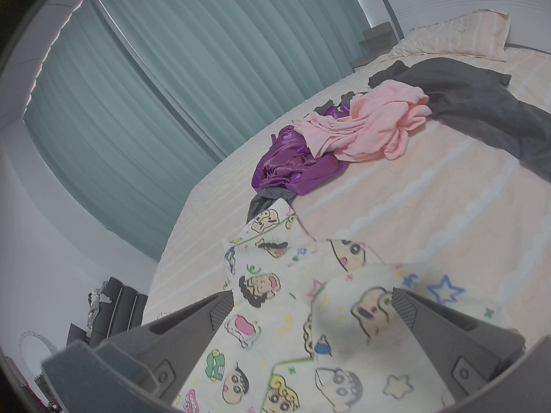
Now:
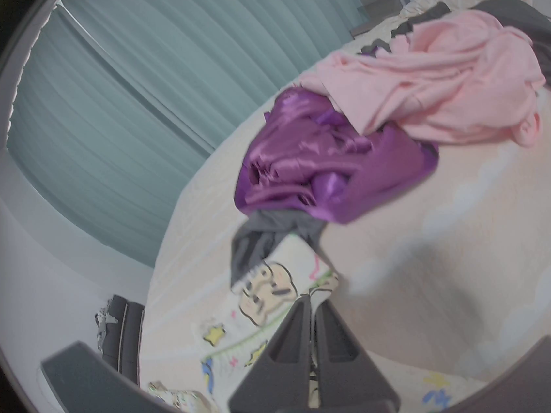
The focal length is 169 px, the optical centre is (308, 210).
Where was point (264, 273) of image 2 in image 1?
[266, 213]
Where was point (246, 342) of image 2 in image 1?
[252, 239]
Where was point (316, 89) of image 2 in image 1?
[299, 132]
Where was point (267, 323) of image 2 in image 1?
[263, 232]
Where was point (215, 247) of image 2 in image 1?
[233, 216]
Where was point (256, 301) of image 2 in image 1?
[260, 224]
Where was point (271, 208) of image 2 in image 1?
[271, 186]
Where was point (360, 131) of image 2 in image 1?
[314, 157]
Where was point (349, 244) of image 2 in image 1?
[303, 202]
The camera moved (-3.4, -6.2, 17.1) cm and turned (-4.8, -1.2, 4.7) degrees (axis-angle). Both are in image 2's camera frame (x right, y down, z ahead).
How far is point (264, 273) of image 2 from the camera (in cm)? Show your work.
Same point in image 1: (266, 213)
Lens distortion: small
Corrected for the turn = (266, 213) rotated by (4.8, 1.2, -4.7) degrees = (269, 202)
Disparity in y = 202 - 273 = -71 px
Pixels from centre = 202 - 210 = -8 px
Depth = (focal length * move down - pixels from centre * move ahead) / disparity = (169 * (-6.2) - (-8) * 17.1) / (-71) = (-1047.8 - (-136.8)) / (-71) = -911 / (-71) = 12.8 cm
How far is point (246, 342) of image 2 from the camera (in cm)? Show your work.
Same point in image 1: (252, 239)
Lens distortion: too large to triangulate
Estimated depth ~ 9.8 cm
